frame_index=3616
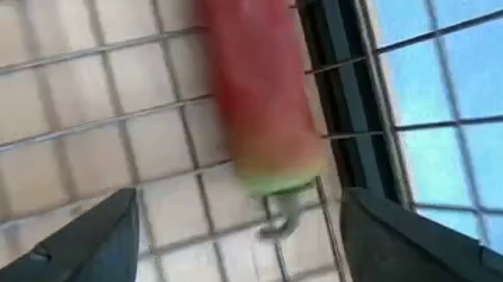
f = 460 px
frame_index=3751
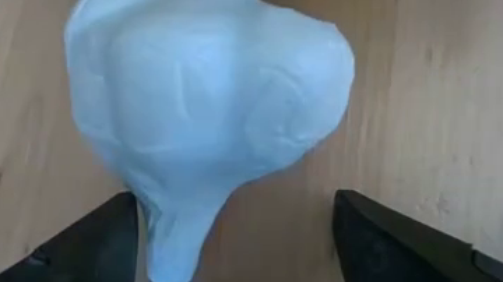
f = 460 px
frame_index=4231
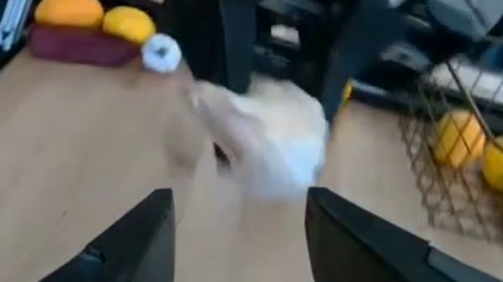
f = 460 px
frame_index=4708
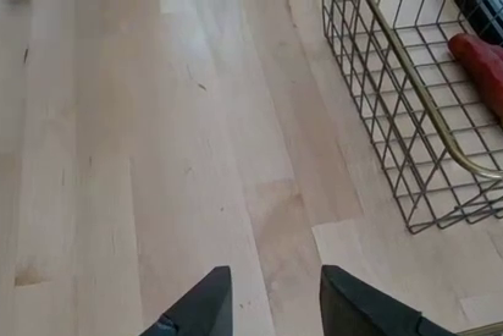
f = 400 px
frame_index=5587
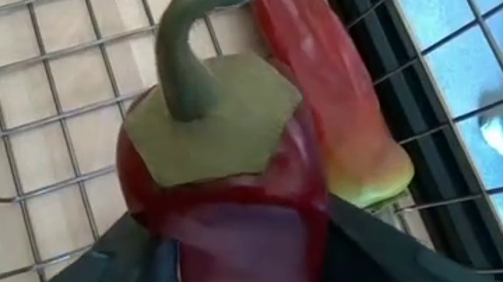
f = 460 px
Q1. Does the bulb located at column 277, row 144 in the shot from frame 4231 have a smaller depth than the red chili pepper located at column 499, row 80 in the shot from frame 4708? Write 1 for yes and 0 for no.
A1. 1

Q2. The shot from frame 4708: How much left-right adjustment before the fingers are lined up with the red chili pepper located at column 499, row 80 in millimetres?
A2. Right by 228 millimetres.

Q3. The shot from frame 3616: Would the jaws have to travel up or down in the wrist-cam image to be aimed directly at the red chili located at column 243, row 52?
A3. Up.

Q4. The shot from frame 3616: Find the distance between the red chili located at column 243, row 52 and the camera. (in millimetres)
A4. 161 millimetres.

